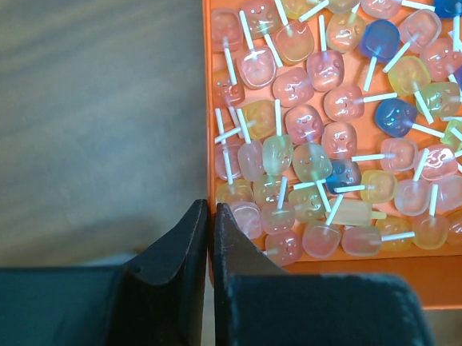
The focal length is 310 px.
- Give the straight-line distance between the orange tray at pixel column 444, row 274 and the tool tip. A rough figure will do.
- 6 inches.
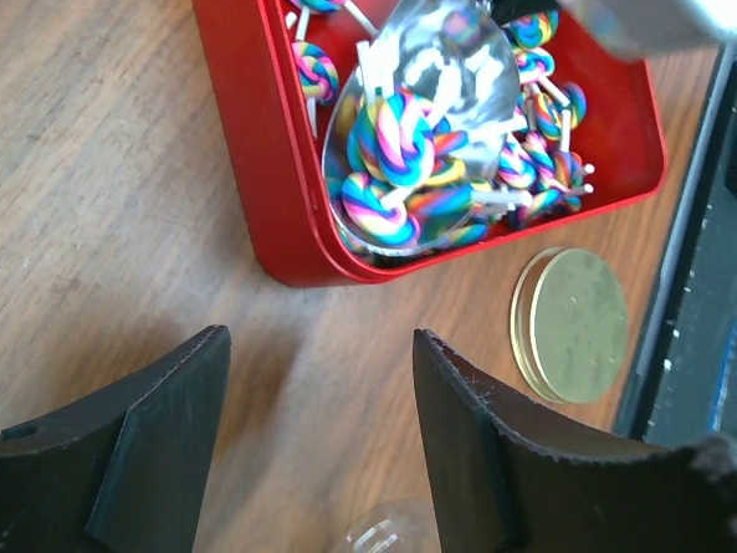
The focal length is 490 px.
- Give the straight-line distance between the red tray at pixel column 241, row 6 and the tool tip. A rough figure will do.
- 4 inches.
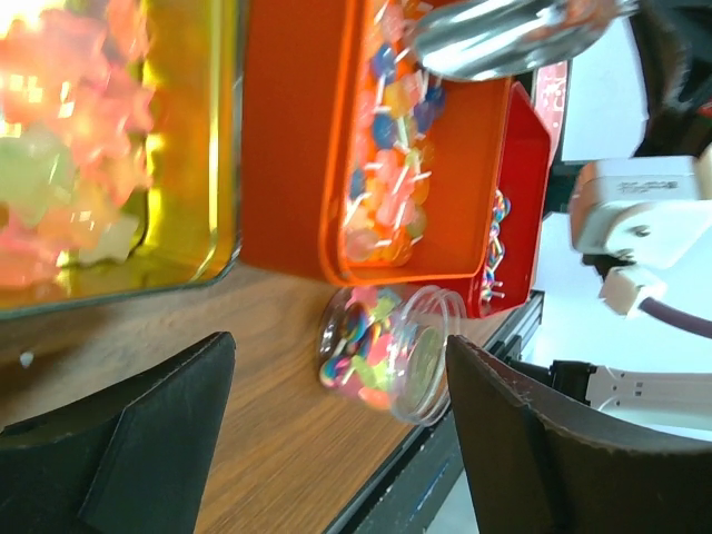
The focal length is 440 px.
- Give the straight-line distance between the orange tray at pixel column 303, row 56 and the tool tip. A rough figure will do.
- 4 inches.
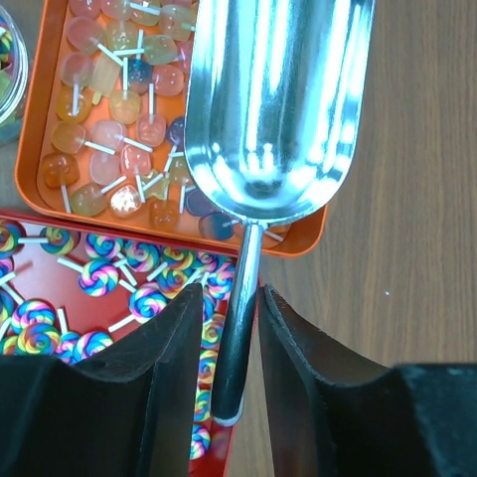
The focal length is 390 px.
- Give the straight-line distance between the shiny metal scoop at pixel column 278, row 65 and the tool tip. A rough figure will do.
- 3 inches.
